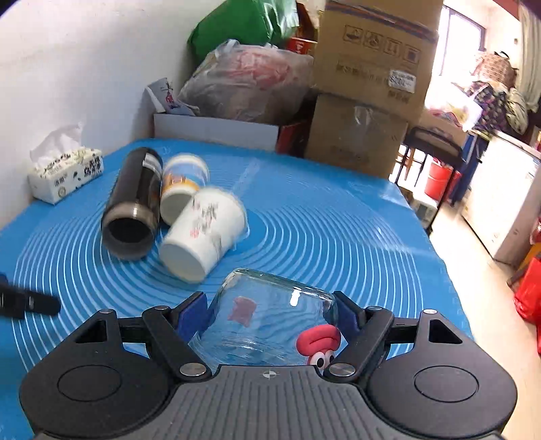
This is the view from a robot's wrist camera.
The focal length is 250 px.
1. The point at <191, 165> is how far from the point at <161, 137>, in centimeters?
42 cm
2. The point at <395, 393> is how far from the point at <108, 236>, in centimeters?
26 cm
3. The point at <103, 133> is how far from the point at <399, 312>, in centimeters?
65 cm
4. How far is the point at <218, 88> from me, looking through this camera, in centimeters?
58 cm
5. the depth at the point at <108, 236>, in centimeters?
22 cm
